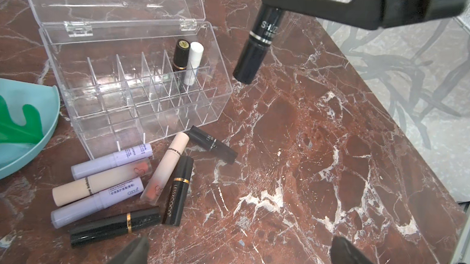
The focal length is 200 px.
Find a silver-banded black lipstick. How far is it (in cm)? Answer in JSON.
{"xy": [254, 46], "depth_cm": 16.8}
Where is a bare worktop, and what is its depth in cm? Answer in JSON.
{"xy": [310, 157], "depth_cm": 37.3}
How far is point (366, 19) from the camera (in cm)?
11.1
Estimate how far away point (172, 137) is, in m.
0.289
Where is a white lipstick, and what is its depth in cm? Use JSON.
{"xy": [194, 62], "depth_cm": 29.6}
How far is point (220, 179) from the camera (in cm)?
28.7
